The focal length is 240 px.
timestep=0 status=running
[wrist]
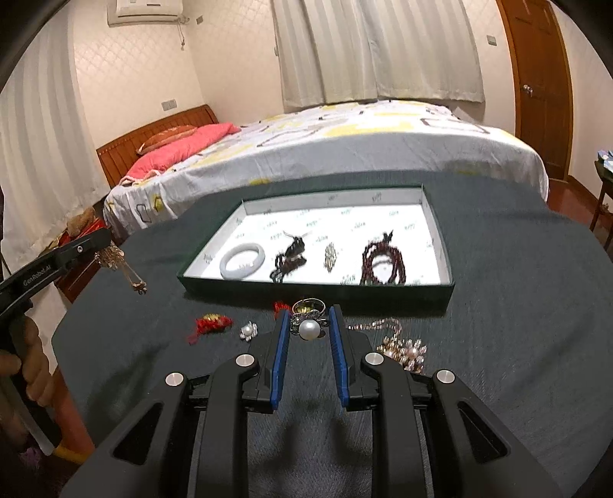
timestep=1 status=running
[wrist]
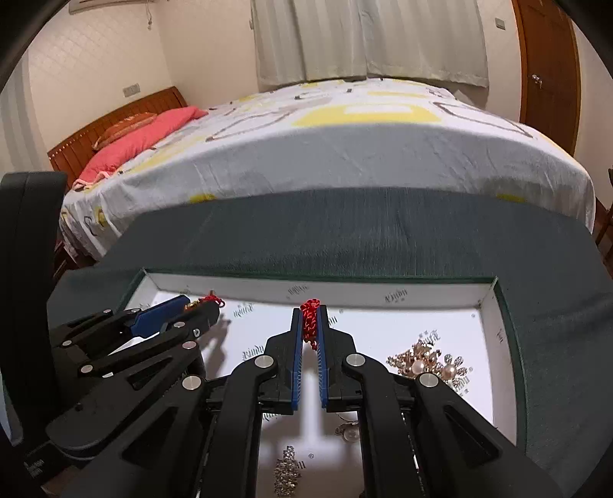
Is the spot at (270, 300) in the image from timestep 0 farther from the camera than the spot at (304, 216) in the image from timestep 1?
no

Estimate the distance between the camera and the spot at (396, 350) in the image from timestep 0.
168 mm

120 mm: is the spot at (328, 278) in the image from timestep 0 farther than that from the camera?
yes

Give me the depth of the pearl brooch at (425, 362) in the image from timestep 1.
132 mm

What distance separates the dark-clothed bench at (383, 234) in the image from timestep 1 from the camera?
250 mm

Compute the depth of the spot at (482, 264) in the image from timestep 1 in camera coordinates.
189 mm

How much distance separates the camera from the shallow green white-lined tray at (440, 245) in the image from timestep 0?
231 mm

